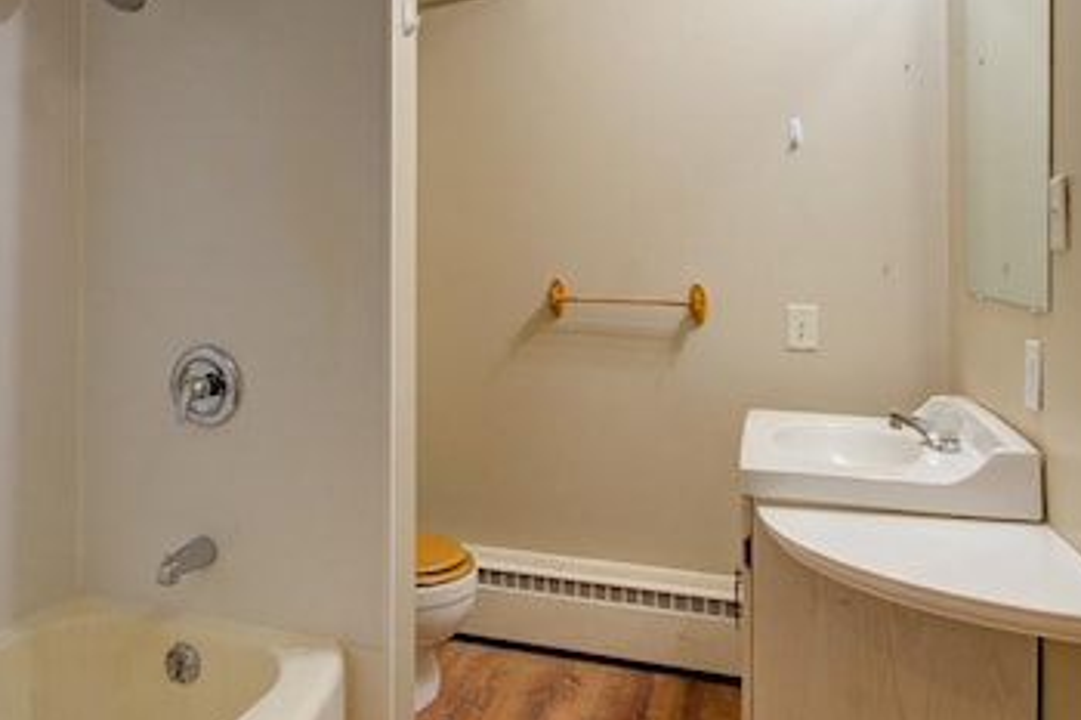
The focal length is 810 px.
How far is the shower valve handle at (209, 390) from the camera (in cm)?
180.2
